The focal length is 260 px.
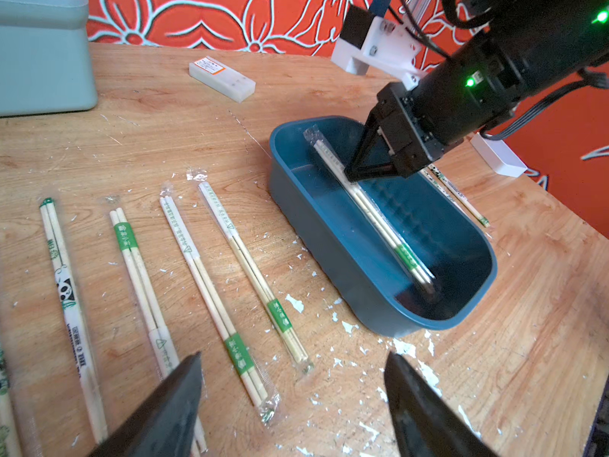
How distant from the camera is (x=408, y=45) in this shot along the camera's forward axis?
8.72 inches

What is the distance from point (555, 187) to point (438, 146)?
0.609 meters

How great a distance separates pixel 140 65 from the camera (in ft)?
1.226

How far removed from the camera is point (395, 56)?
0.229 m

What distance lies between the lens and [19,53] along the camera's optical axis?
0.700 ft

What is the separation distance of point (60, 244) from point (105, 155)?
0.357 feet

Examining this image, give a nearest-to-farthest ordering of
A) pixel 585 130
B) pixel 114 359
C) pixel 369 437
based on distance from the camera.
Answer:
pixel 114 359 < pixel 369 437 < pixel 585 130

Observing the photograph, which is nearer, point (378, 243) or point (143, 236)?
point (143, 236)

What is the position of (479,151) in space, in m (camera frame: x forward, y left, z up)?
(0.574, -0.377, 0.157)

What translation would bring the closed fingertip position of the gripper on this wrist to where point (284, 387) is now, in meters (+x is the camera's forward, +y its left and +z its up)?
(0.101, 0.010, -0.066)

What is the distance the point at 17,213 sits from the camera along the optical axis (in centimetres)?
20.2

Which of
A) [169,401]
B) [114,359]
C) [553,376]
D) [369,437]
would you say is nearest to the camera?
[169,401]

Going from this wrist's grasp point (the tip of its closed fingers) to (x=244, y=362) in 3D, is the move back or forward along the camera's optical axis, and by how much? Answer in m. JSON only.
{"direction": "forward", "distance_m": 0.097}

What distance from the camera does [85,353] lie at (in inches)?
6.52

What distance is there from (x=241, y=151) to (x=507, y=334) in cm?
37.5

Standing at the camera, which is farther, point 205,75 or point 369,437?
point 205,75

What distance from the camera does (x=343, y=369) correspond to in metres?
0.221

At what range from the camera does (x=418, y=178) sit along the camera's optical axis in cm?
31.9

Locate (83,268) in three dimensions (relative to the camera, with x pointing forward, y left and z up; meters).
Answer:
(0.196, 0.178, -0.030)

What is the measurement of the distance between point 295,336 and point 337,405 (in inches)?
2.23

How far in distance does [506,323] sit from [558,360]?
0.062 meters

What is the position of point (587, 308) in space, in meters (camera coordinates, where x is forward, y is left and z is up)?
(0.379, -0.390, -0.103)

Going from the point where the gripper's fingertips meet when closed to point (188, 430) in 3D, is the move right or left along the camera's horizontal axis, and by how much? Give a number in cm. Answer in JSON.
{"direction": "left", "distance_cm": 3.3}

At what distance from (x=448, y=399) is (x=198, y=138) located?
374 mm

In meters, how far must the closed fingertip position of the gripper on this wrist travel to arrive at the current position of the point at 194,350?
0.129

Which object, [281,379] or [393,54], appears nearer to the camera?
[281,379]

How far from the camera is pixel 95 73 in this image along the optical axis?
33.1 centimetres
